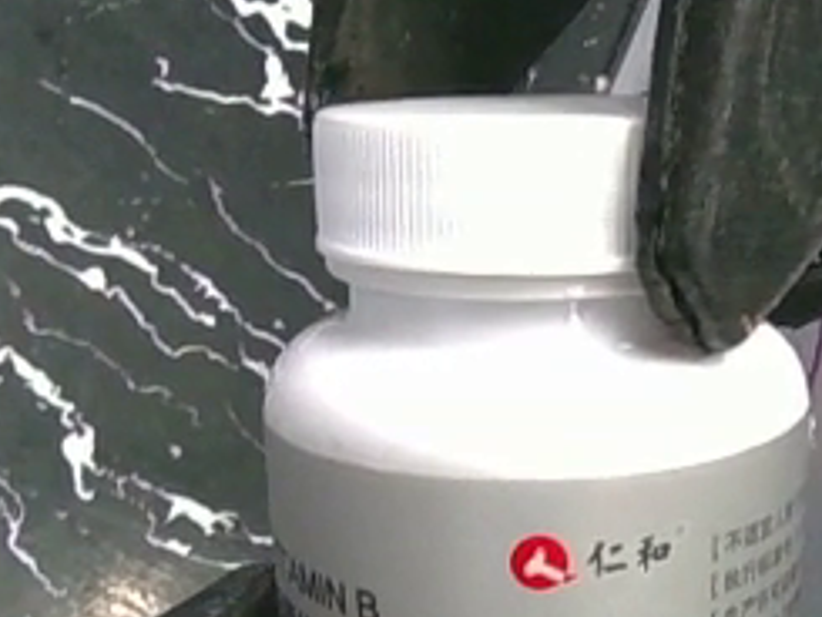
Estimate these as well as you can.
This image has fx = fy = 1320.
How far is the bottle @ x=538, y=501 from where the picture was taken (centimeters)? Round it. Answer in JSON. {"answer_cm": 10}
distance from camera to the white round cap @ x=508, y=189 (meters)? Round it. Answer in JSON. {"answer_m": 0.10}
